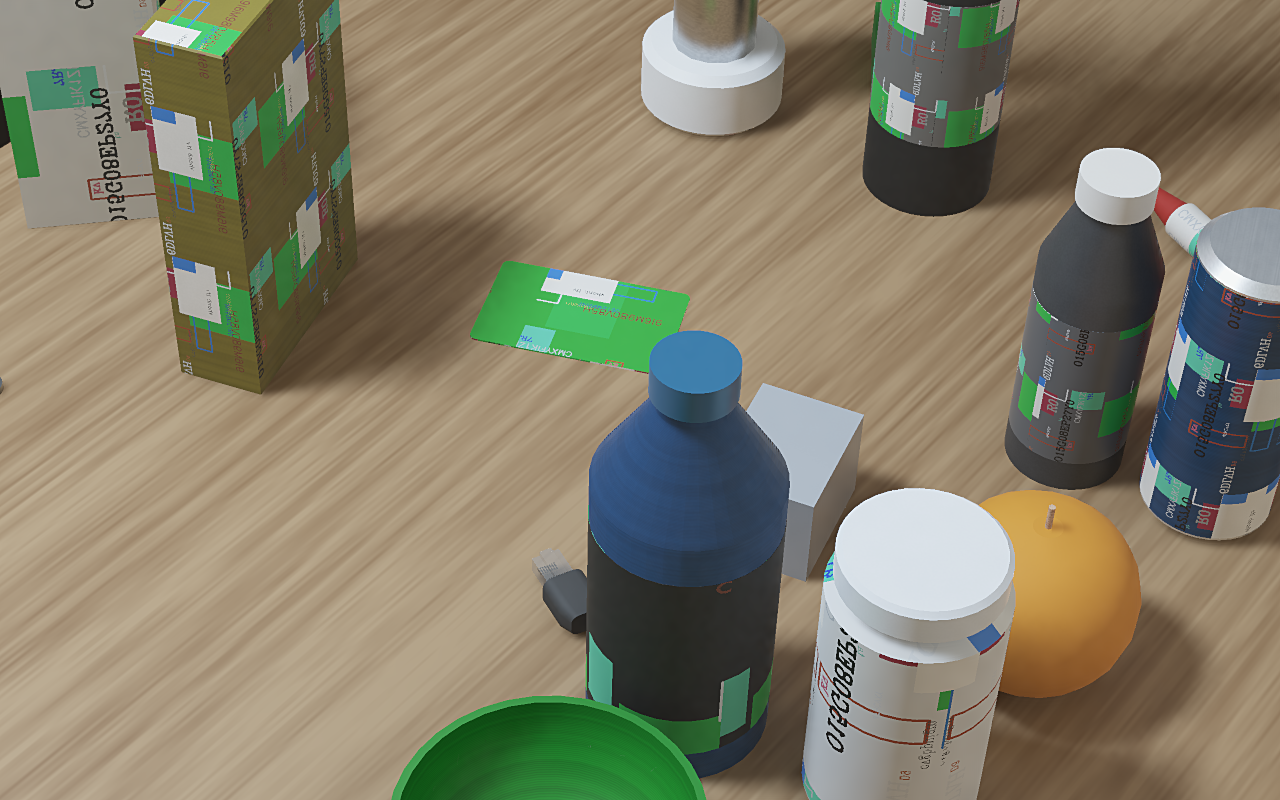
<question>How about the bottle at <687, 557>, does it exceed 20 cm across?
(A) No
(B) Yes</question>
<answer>A</answer>
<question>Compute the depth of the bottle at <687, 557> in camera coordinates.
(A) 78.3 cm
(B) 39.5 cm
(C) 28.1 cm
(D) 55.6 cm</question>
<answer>A</answer>
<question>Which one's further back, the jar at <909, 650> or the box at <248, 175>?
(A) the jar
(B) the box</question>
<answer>B</answer>
